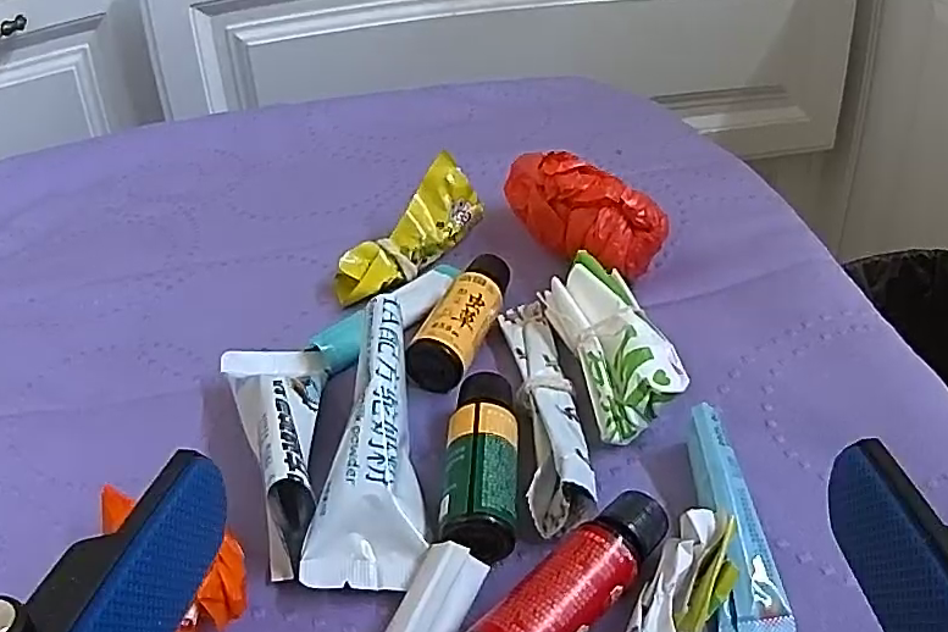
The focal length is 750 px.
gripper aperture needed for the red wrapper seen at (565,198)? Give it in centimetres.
4.0cm

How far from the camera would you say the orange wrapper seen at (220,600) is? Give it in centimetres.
17.3cm

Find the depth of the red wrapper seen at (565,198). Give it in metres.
0.322m

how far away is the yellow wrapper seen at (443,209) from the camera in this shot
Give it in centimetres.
34.9cm

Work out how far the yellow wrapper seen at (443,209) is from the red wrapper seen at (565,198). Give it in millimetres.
62mm

